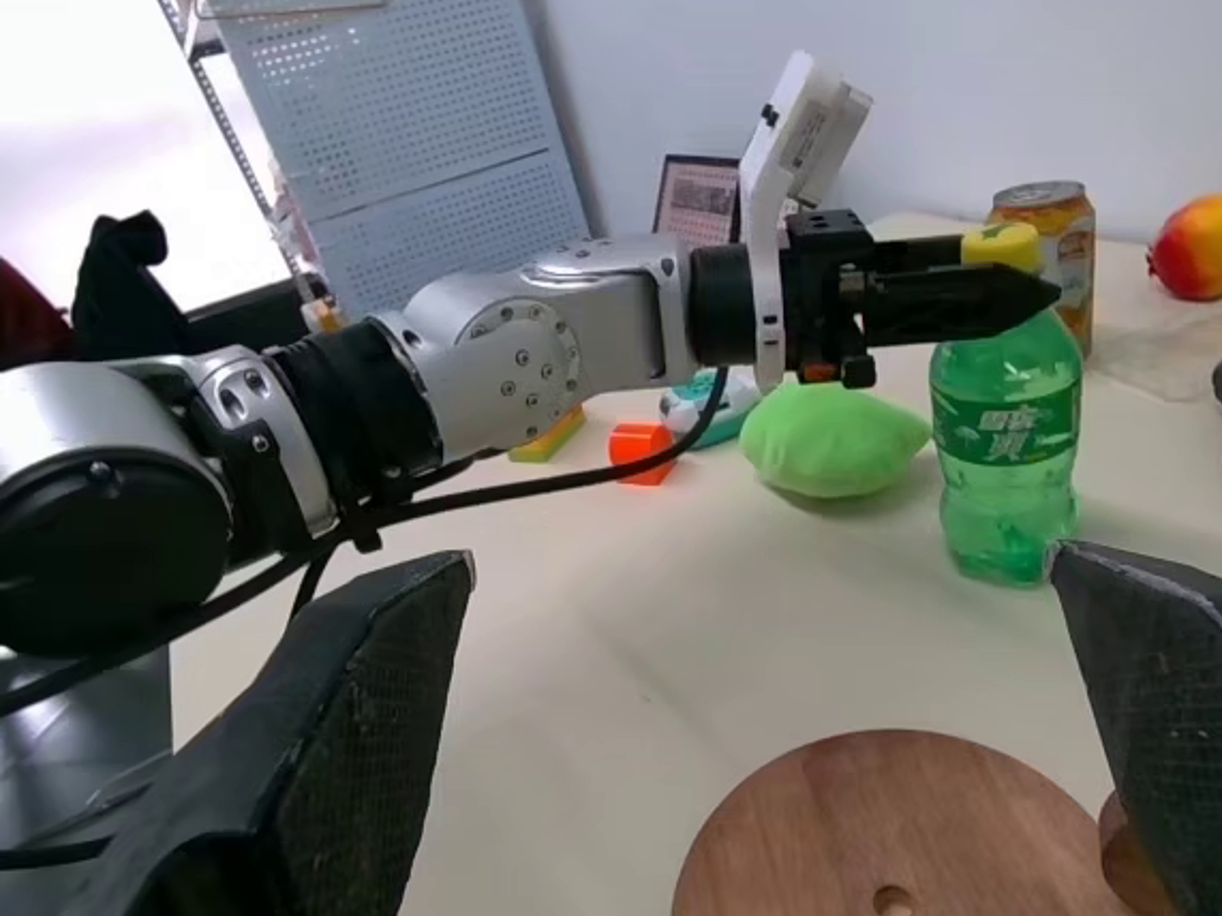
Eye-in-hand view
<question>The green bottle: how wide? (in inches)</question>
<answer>roughly 2.2 in</answer>
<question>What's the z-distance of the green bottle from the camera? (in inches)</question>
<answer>roughly 13.2 in</answer>
